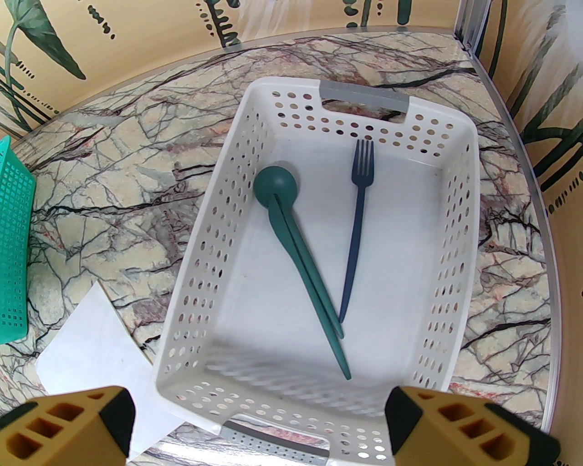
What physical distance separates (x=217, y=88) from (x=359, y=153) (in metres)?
0.210

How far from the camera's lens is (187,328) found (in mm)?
238

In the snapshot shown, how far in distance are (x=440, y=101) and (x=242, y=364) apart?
0.371 meters

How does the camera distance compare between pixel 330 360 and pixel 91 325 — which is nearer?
pixel 330 360

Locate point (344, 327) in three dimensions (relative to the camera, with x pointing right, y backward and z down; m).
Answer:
(0.072, -0.260, 0.083)

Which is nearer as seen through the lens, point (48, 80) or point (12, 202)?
point (12, 202)

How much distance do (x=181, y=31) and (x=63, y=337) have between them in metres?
0.475

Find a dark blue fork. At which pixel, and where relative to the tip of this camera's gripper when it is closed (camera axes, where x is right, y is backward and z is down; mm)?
[357,218], offset (86, -189, -65)

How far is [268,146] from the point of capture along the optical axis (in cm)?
31.6

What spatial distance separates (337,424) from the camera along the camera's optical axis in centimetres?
22.0

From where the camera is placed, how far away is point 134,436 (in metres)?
0.272

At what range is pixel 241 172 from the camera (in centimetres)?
27.0

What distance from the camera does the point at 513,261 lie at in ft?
0.765

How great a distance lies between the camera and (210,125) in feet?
1.165

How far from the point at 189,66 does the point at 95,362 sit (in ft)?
1.412

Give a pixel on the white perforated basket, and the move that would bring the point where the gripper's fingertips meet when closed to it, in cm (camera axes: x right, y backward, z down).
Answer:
[218,255], offset (-4.1, -17.9, -3.2)

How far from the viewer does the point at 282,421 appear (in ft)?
0.696

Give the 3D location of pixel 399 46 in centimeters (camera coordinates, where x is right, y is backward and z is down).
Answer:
(19.1, -33.0, -26.6)

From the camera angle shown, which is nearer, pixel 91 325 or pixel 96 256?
pixel 91 325

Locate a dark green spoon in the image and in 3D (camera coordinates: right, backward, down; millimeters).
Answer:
(291, 241), at (26, -287, 5)
